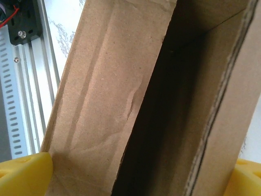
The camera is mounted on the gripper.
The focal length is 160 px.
The left/right displacement of the rail at pixel (28, 82) relative to the tool tip is 196 millimeters left.
The rail at pixel (28, 82) is at a depth of 302 millimeters.
